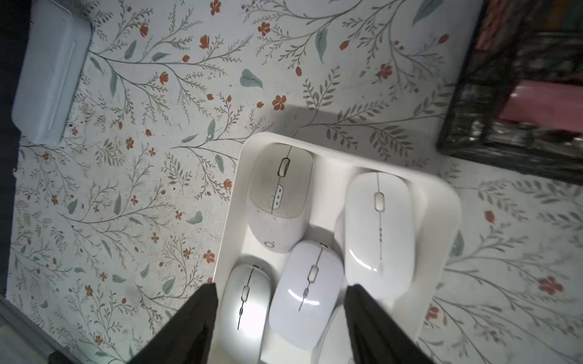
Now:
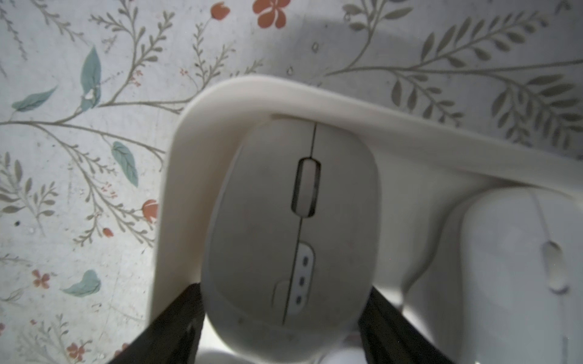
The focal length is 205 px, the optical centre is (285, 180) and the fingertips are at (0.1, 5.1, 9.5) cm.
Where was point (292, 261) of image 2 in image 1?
[275, 190]
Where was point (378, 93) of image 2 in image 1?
[321, 134]
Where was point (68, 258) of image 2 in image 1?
[191, 205]
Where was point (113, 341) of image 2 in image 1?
[204, 248]
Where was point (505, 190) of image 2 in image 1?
[368, 173]
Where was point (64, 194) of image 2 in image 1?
[194, 176]
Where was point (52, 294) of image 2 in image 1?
[181, 222]
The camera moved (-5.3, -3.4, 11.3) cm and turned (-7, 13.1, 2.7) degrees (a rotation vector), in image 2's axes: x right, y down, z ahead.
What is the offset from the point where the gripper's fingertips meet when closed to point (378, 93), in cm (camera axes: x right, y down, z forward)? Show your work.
In image 1: (321, 134)
Lens distortion: small
Without the rotation = (321, 134) rotated by (7, -13.1, -2.7) degrees = (271, 107)
Parallax in x = 271 - 378 = -107 px
Pixels from centre = 271 - 285 = -14 px
Depth = (focal length * move right - pixels from centre * move ahead) / parallax = (205 * (-5.3) - (-14) * 11.3) / (-107) = (-1086.5 - (-158.2)) / (-107) = -928.3 / (-107) = 8.7 cm
Right of the camera: about 4.0 cm
Down from the camera: about -3.4 cm
From the fingertips = (right, down, depth) - fingertips = (4.0, -3.4, 8.7) - (0.1, 5.1, 9.5) = (3.9, -8.5, -0.8) cm
If I closed now, would that point be between the fingertips? no
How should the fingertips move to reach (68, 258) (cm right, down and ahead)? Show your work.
In image 1: (191, 205)
Lens distortion: small
Without the rotation = (191, 205) rotated by (7, -13.1, -2.7) degrees = (129, 188)
Parallax in y = 188 - 258 = -70 px
Pixels from centre = 188 - 180 = 8 px
Depth = (focal length * move down - pixels from centre * move ahead) / parallax = (205 * (-3.4) - 8 * 11.3) / (-70) = (-697 - 90.4) / (-70) = -787.4 / (-70) = 11.2 cm
Right of the camera: about -11.9 cm
Down from the camera: about 4.0 cm
From the fingertips = (right, down, depth) - fingertips = (-11.9, 4.0, 11.2) - (0.1, 5.1, 9.5) = (-12.0, -1.1, 1.7) cm
If I closed now, would that point be between the fingertips? no
